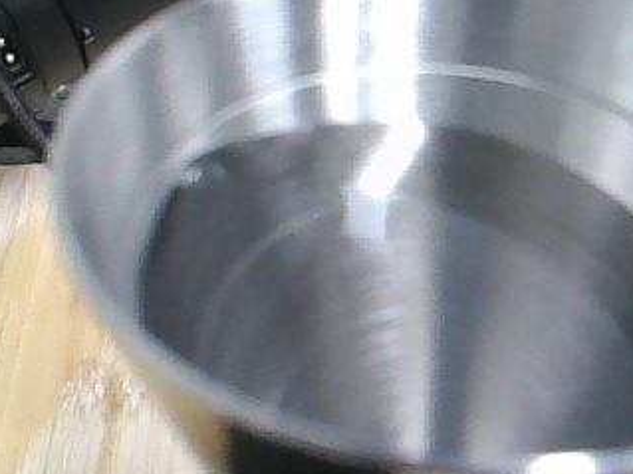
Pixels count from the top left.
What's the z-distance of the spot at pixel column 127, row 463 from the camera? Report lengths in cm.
Around 22 centimetres.
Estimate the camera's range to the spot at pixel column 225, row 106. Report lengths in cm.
Maybe 10 centimetres.
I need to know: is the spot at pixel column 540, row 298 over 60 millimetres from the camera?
yes
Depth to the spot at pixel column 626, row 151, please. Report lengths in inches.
Somewhere near 4 inches.
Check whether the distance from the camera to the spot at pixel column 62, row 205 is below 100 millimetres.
yes
